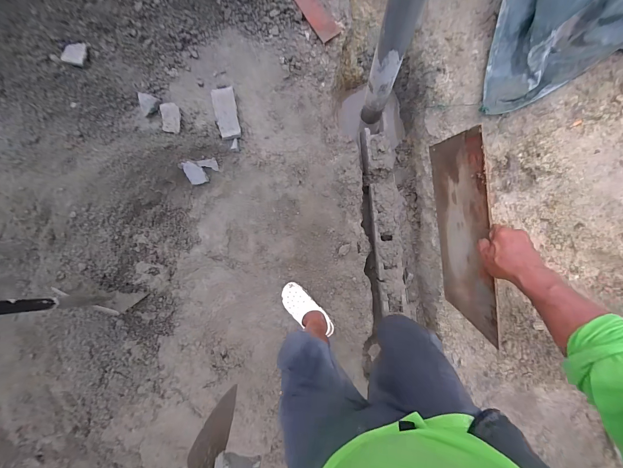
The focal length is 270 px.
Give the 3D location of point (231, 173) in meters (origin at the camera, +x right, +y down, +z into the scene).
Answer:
(-0.341, -0.255, 1.153)

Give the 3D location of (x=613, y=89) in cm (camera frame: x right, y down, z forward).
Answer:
(103.4, -49.4, 93.1)

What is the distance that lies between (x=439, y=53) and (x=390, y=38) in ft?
1.383

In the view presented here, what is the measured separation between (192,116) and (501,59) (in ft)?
4.029

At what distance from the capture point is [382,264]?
1.135 metres

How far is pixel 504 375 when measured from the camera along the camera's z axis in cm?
106.7

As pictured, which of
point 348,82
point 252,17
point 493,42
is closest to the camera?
point 493,42

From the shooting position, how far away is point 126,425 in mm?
1069

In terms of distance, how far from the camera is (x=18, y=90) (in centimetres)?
120.8

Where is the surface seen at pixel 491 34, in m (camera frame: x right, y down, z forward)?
(0.668, -0.740, 1.007)

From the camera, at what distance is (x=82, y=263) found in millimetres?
1111

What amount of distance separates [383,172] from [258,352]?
93.3cm

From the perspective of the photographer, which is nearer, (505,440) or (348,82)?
(505,440)

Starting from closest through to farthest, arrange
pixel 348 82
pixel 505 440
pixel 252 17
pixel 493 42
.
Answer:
pixel 505 440, pixel 493 42, pixel 252 17, pixel 348 82

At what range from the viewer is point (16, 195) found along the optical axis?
4.141 feet

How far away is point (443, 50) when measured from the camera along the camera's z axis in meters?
1.032

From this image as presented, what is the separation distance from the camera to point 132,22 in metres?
1.119

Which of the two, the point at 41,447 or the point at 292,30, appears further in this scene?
the point at 41,447

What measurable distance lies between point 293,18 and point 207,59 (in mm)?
394

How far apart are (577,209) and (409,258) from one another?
0.598 metres

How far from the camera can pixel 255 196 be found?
115.3 cm

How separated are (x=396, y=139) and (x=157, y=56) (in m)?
1.177
